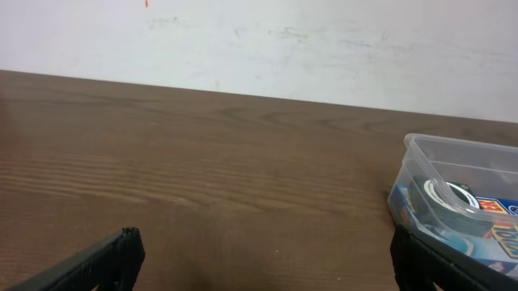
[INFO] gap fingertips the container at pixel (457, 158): 34.0 cm.
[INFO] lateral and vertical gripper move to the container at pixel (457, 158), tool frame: Right 24.7 cm, down 8.5 cm.
